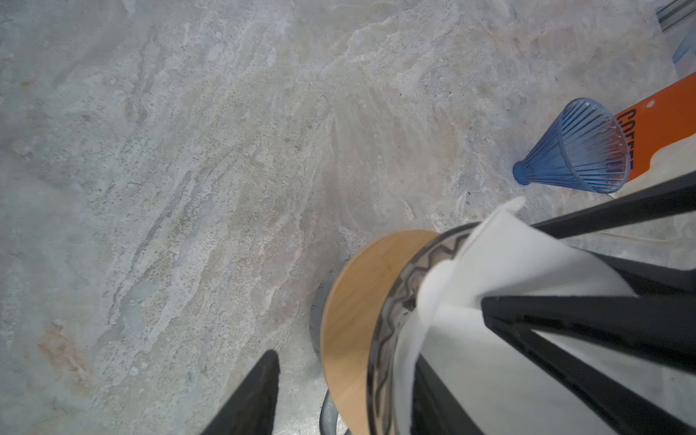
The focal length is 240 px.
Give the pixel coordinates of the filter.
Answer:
(508, 271)

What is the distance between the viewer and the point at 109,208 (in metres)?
0.208

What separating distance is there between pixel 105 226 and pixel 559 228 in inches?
12.55

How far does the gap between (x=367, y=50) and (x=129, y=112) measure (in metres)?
0.257

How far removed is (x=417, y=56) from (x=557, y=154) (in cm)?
19.3

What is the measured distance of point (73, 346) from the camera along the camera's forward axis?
0.615ft

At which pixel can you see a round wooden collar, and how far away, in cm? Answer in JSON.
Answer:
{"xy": [353, 313], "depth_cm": 13.4}

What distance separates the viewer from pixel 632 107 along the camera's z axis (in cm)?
35.5

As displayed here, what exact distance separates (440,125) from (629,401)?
281 millimetres

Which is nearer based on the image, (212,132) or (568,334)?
(568,334)

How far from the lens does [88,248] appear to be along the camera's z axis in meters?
0.200

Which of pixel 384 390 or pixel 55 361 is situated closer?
pixel 384 390

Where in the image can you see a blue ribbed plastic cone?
[572, 150]

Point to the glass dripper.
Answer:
(392, 323)

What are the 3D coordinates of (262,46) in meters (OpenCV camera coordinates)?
(-0.087, -0.178, 0.264)

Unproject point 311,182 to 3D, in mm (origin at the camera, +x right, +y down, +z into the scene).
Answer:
(-33, -38, 252)

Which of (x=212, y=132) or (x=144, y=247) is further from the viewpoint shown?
(x=212, y=132)

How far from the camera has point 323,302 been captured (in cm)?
23.6

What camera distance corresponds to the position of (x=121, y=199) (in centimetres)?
21.1

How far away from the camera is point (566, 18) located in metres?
0.396

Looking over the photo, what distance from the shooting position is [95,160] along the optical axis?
0.211m
